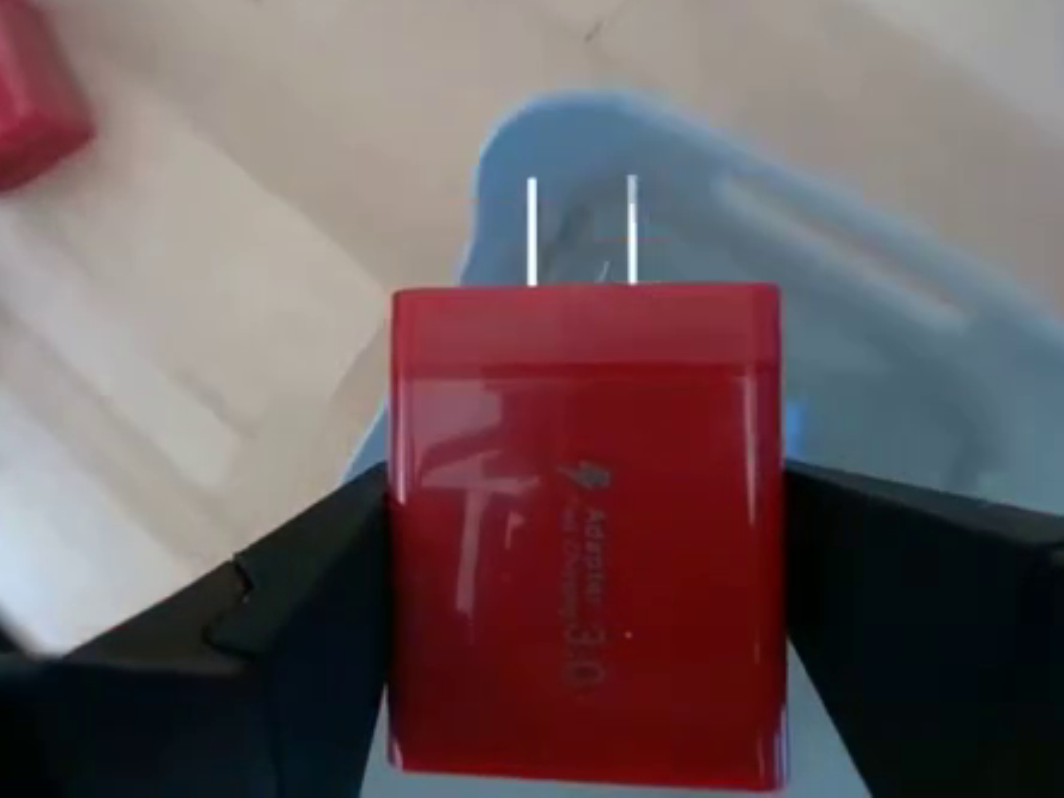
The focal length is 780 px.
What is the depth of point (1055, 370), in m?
0.20
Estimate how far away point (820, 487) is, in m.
0.09
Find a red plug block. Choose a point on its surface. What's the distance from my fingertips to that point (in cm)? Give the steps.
Where the fingertips would meet: at (590, 496), depth ≈ 10.9 cm
Red plug block: at (585, 511), depth ≈ 8.7 cm
Forward = object depth - fingertip depth = 8.7 - 10.9 = -2.2 cm
Right of the fingertips ≈ -0.3 cm
Down from the fingertips ≈ -0.2 cm
Distance = √(forward² + right² + down²) = √((-2.2)² + (-0.3)² + (-0.2)²) = 2.2 cm
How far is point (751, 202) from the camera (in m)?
0.22
